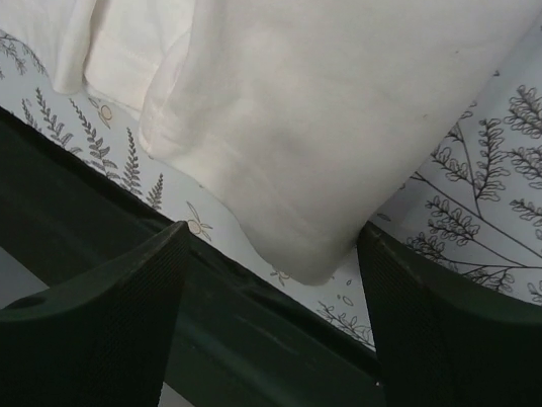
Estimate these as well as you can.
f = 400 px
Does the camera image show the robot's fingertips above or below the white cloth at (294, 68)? In the camera image, the robot's fingertips are below the white cloth at (294, 68).
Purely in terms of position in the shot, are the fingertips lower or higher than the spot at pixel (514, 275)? The fingertips are higher in the shot.
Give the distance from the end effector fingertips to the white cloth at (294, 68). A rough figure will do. Something like 6 cm.
